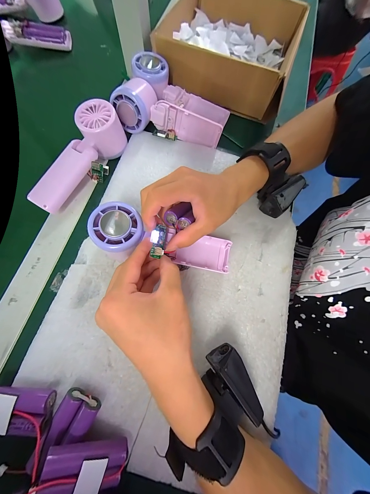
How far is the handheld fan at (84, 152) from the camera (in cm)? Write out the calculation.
Edge pixels: (111, 104), (50, 213)
True span ≈ 17.0 cm
Span in pixels = √((111 - 50)² + (213 - 104)²) = 125 px
Focal length ≈ 180 px
Depth = focal length × true span / span in pixels = 180 × 17.0 / 125 = 24.5 cm
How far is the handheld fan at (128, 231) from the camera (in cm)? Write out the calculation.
Edge pixels: (88, 219), (228, 268)
True span ≈ 17.1 cm
Span in pixels = √((228 - 88)² + (268 - 219)²) = 148 px
Depth = focal length × true span / span in pixels = 180 × 17.1 / 148 = 20.8 cm
